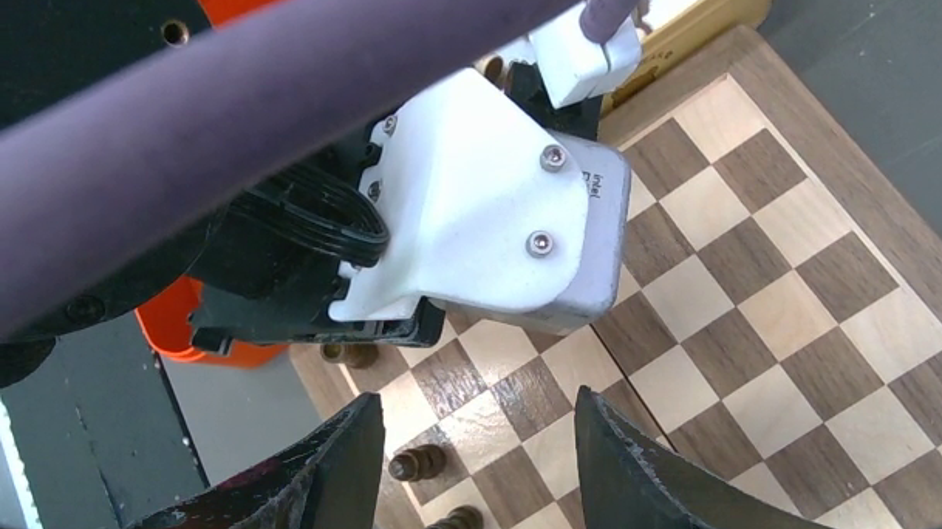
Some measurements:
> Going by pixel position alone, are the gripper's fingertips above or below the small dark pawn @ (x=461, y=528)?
Above
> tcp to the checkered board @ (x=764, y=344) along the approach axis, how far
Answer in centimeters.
8.5
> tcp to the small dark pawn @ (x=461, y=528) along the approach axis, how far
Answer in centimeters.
2.3
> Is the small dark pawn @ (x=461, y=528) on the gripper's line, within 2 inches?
No
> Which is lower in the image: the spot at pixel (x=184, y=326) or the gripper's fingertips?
The gripper's fingertips
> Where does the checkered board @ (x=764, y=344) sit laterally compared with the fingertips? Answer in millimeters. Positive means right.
123
